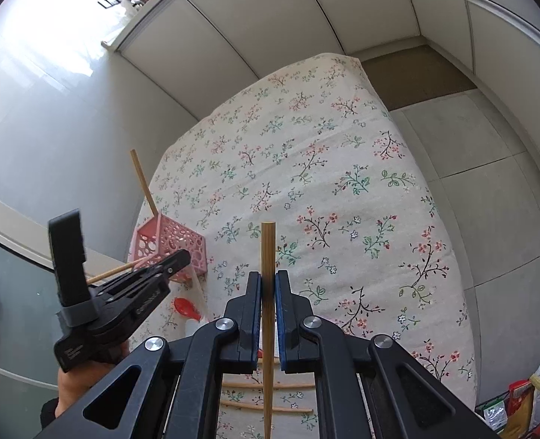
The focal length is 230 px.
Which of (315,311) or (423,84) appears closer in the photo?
(315,311)

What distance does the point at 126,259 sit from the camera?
2.021ft

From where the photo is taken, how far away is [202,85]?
0.92 metres

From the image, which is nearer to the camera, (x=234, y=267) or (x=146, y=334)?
(x=234, y=267)

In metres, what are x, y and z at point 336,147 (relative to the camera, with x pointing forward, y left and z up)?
(0.320, -0.099, 0.107)

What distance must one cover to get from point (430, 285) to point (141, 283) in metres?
0.27

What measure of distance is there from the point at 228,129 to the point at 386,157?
1.204 ft

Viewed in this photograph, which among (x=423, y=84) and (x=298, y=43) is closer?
(x=423, y=84)

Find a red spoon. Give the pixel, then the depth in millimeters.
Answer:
(186,308), 341 millimeters

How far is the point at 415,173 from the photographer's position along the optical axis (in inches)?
9.48

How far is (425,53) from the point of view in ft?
2.13

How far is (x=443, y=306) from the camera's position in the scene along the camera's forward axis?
16.8cm

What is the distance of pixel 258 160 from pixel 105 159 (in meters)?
0.58

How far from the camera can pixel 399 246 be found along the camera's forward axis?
218 millimetres

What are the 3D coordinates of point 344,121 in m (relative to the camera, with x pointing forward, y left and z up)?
(0.328, -0.119, 0.155)

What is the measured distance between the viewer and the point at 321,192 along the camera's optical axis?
0.30 meters

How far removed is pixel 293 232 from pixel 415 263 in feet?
0.52

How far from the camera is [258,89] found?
49.6 centimetres
